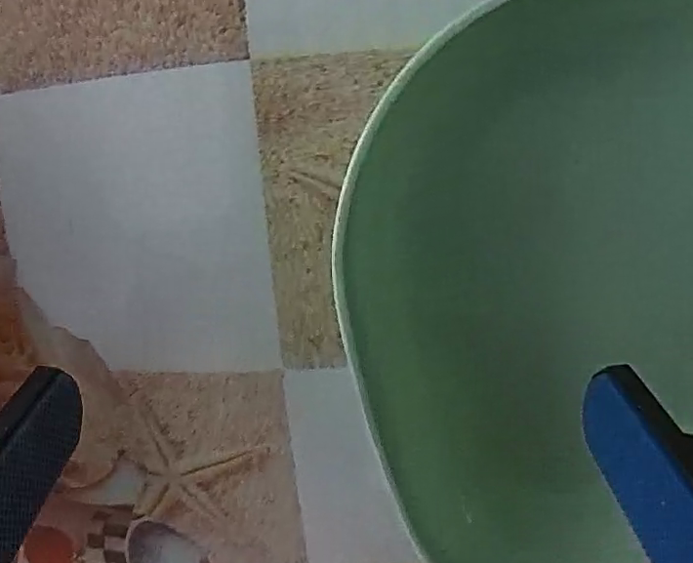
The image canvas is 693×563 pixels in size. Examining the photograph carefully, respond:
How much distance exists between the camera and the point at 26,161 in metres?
0.10

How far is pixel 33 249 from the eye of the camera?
0.365ft

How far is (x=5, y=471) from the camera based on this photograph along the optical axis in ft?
0.26

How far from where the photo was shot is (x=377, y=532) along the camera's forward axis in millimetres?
134

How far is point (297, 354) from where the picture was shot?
11.8 centimetres

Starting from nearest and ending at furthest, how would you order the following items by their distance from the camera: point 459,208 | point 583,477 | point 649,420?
point 649,420 < point 459,208 < point 583,477

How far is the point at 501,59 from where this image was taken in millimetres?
102

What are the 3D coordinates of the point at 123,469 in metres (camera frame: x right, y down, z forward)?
(-0.051, 0.045, 0.128)

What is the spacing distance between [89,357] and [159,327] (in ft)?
0.06

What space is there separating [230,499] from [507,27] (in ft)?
0.38

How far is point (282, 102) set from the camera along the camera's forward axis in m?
0.10

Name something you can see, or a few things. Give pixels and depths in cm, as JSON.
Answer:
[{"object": "green plate", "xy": [630, 259], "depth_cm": 11.8}]

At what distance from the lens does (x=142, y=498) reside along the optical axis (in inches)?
5.16

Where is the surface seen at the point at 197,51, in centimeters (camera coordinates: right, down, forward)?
(-2.7, -4.1, 9.9)

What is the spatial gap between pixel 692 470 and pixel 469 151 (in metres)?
0.07

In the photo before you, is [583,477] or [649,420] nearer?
[649,420]

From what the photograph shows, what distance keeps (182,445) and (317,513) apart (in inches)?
1.36

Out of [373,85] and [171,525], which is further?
[171,525]
